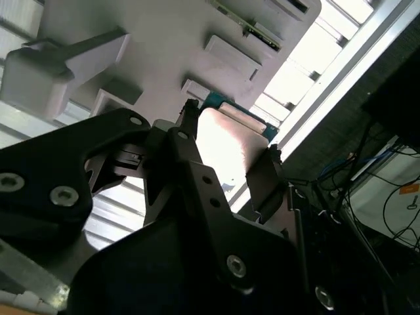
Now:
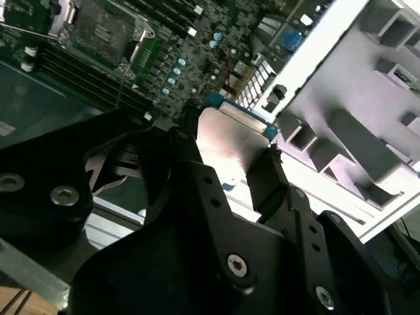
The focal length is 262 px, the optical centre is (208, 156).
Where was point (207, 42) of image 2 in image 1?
out of view
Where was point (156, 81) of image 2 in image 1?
out of view
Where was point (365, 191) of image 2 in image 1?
hidden
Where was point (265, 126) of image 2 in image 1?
moved
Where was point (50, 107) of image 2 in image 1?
out of view
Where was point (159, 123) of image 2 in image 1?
on the gripper
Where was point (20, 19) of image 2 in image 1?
out of view
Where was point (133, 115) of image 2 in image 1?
on the gripper
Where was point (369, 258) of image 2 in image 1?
on the gripper
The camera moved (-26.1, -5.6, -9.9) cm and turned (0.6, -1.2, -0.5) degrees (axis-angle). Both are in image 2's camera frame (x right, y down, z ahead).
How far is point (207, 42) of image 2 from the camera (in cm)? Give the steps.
In image 1: out of view, so can't triangulate
Depth by eye ≈ 29.5 cm
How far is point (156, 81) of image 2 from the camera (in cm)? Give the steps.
In image 1: out of view, so can't triangulate
Depth by eye ≈ 31.9 cm
